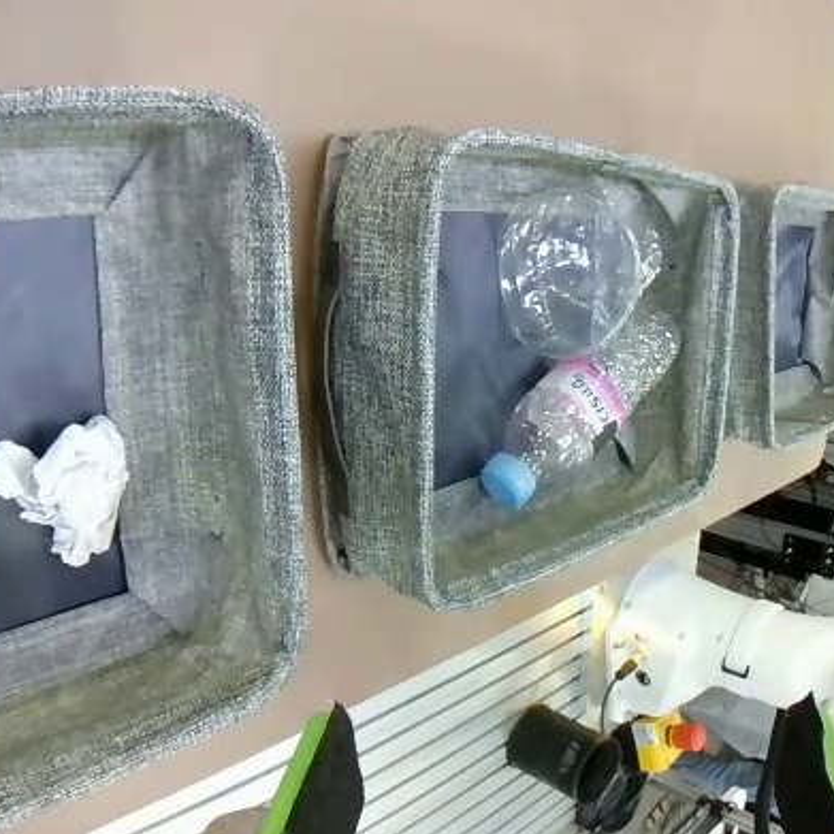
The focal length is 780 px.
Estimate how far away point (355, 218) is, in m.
0.31
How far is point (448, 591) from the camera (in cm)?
37.3
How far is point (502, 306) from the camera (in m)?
0.44
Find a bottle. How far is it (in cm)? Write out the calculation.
Pixel: (576, 406)
Endpoints: (546, 376), (611, 435)
Size in the image = sqrt((611 - 546)^2 + (435 - 376)^2) = 88 px
Physical size: about 5.3 cm
Distance = focal length * physical size / size in the image = 780 * 5.3 / 88 = 47.0 cm
